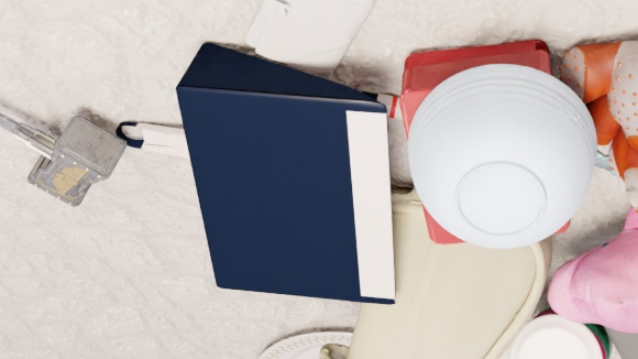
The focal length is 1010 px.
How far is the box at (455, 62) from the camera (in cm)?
84.3
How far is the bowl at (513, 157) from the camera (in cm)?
76.2
